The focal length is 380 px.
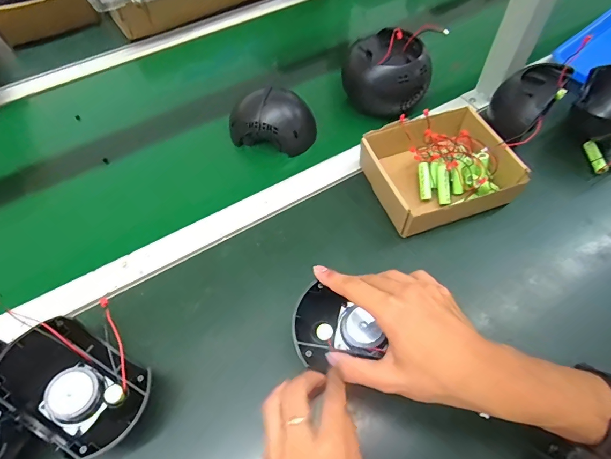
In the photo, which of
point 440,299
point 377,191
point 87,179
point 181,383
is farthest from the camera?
point 87,179

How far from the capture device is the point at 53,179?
851 mm

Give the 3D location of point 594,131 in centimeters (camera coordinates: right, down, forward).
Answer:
(41.1, -14.0, 53.7)

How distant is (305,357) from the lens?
34.2 cm

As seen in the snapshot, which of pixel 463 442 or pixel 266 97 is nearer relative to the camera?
pixel 463 442

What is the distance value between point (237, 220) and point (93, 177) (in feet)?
1.062

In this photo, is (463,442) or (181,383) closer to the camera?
(463,442)

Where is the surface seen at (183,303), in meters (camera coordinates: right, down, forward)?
(-0.141, 0.086, 0.436)

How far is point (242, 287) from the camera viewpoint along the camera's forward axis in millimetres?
452

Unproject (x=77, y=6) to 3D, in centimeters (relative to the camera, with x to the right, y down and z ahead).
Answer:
(-45.7, -44.7, 75.9)

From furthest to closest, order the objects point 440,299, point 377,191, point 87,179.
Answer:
point 87,179 > point 377,191 > point 440,299

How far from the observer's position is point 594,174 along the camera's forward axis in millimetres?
533

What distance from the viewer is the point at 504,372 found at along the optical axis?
283 millimetres

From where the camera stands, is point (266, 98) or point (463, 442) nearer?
point (463, 442)

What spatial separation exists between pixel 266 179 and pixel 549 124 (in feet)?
1.500

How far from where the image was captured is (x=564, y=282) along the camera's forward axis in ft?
1.439

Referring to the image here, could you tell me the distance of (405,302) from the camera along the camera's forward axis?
309 mm

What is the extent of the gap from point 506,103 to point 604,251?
22.7 centimetres

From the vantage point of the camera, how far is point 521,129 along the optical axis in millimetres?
524

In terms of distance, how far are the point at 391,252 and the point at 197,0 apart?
24.84 inches

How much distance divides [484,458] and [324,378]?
158mm

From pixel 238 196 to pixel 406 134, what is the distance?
0.317 m

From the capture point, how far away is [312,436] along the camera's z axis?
29.0 centimetres
